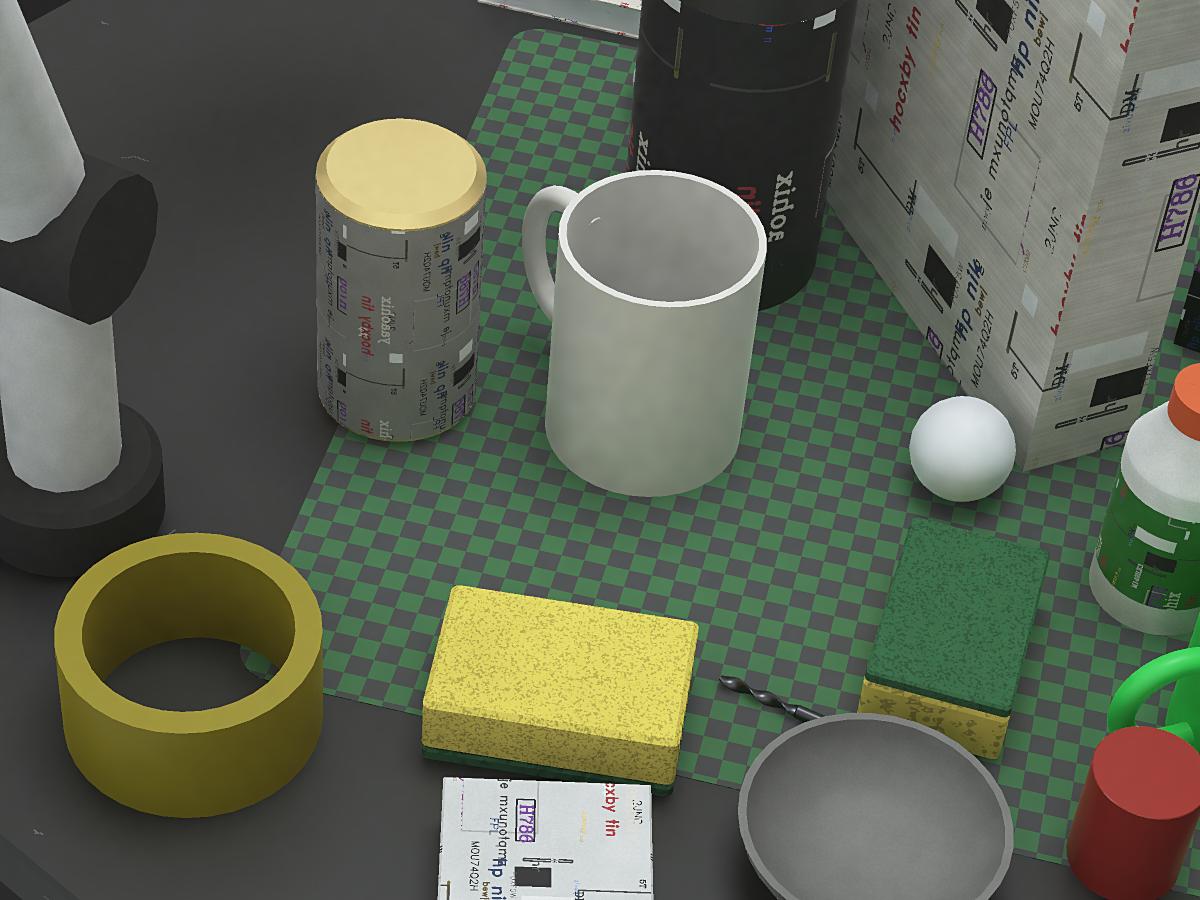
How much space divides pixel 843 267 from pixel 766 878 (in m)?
0.359

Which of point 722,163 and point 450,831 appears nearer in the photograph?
point 450,831

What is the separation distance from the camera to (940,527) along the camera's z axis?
3.547 ft

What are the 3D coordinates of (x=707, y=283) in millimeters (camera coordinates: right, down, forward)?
(44, -68, 1139)

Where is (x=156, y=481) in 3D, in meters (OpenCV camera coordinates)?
(-0.171, 0.012, 1.074)

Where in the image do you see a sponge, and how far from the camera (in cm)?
[955,633], 104.3 cm

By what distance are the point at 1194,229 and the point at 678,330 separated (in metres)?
0.323

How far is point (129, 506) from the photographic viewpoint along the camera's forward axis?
1062 mm

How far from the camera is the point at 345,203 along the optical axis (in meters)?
1.057

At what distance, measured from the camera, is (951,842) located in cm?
100.5

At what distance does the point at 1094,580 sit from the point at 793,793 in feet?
0.561

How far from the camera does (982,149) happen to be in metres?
1.115

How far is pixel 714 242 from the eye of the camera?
3.682 feet

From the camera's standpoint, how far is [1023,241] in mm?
1102

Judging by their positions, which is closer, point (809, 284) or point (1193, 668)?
point (1193, 668)

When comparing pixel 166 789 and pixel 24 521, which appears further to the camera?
pixel 24 521

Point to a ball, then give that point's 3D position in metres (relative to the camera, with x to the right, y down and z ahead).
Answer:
[962, 449], at (0.144, 0.000, 1.106)

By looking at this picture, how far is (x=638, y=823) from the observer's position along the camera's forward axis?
3.202ft

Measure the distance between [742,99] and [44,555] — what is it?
331mm
